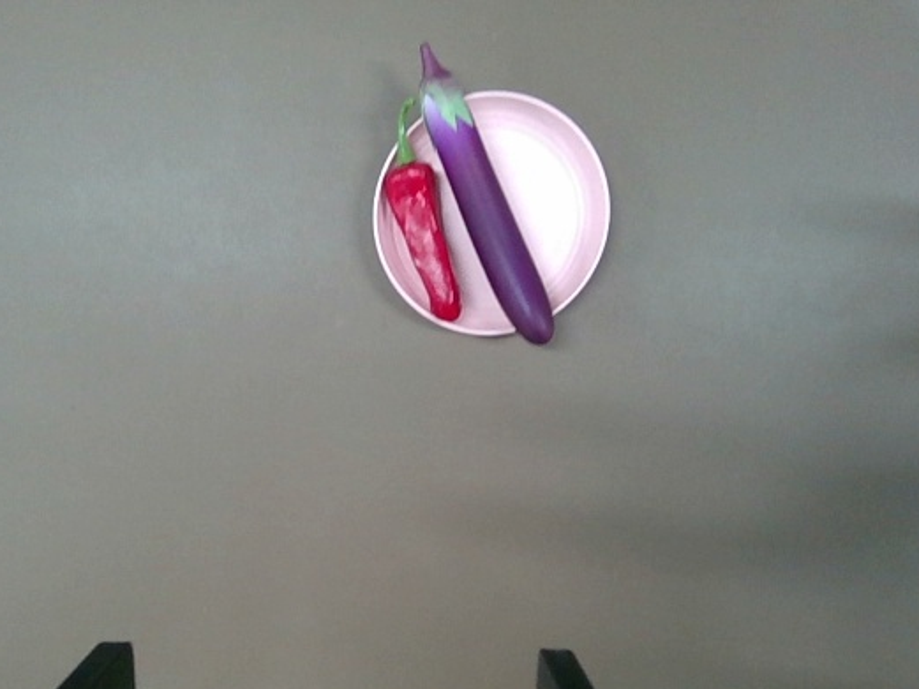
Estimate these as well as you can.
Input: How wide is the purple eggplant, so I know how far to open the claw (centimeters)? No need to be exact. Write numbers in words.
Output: four centimetres
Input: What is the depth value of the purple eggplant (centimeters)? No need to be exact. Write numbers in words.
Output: fifty-five centimetres
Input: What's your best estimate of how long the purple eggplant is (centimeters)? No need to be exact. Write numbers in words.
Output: twenty-five centimetres
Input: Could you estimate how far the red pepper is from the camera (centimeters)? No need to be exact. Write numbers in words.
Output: fifty-six centimetres
